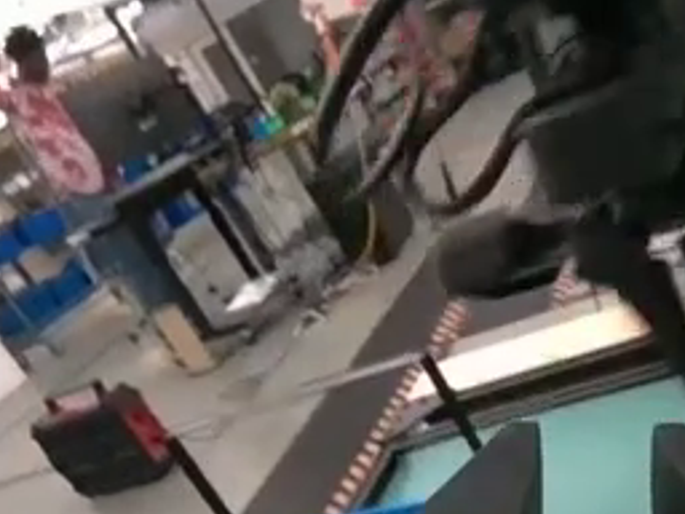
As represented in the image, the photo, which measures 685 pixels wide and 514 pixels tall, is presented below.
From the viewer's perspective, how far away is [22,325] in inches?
212.83

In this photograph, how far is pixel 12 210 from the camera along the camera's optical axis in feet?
17.505

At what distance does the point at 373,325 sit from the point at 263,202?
141.8 centimetres

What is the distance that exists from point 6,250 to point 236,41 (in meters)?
1.750

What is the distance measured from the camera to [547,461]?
0.641 m

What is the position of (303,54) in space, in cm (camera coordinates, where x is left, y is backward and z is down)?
(19.2, -525.0, -116.7)

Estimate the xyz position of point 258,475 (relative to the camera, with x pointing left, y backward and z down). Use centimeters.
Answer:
(27.8, -309.8, 76.2)

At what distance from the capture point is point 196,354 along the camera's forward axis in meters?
4.511

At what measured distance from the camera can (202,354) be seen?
4509 millimetres

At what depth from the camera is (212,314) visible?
4654 millimetres

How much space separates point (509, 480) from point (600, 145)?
0.211m

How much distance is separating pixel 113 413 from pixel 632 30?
11.255ft

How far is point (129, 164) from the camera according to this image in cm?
429.5

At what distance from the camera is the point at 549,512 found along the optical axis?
58.6cm

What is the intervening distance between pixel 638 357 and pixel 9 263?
5.103 metres

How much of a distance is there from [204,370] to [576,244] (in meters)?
4.275

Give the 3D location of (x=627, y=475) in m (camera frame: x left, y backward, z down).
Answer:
(-0.197, -0.571, 0.152)

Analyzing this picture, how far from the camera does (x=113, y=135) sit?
4254 mm
